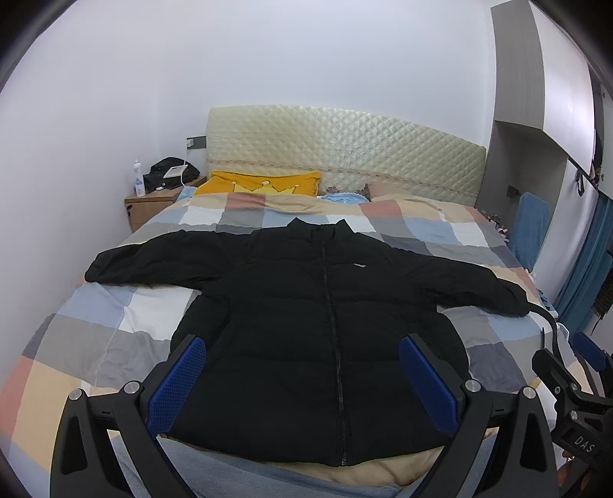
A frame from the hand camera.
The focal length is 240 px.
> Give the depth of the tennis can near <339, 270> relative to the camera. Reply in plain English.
I don't see any tennis can in this image.
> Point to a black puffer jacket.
<307, 326>
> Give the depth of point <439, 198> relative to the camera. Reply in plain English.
Roughly 1.252 m from the viewpoint.
